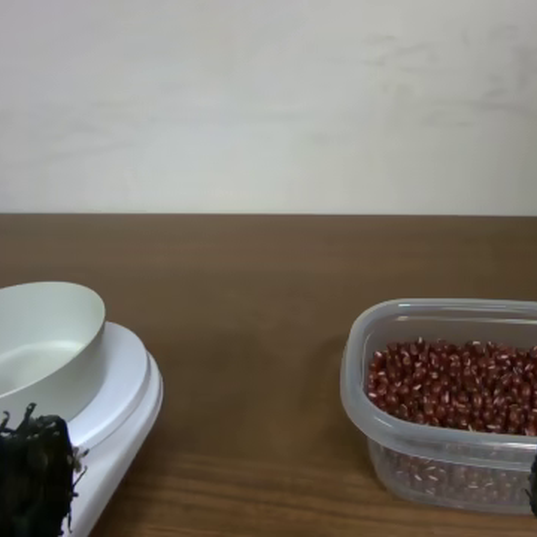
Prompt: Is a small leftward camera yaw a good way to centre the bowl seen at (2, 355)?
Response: Yes.

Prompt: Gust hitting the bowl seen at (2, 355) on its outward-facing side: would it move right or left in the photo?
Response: Right.

